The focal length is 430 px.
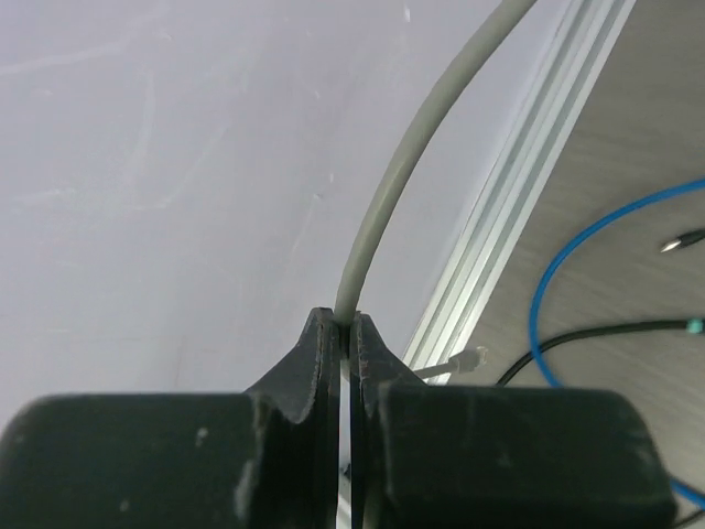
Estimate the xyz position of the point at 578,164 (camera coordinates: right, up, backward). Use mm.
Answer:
(185, 84, -353)

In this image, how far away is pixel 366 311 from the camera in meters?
0.379

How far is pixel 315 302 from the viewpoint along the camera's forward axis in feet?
1.131

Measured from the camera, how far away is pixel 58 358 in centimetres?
22.6

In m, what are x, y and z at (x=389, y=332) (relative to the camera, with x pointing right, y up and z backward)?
(0.034, -0.062, -0.412)

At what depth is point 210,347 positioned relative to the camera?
0.964 feet

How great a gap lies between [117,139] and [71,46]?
4.0cm

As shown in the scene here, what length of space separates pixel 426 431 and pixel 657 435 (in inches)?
13.94

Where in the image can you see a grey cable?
[394, 182]

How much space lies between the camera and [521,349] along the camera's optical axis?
0.362m

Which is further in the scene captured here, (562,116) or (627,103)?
(562,116)

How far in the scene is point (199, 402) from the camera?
3.4cm

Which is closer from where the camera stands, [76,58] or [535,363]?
[76,58]

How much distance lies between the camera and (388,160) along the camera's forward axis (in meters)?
0.328

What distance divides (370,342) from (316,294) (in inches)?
9.20

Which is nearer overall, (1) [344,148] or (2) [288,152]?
(2) [288,152]

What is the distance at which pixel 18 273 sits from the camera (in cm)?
19.6

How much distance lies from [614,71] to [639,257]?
6.01 inches
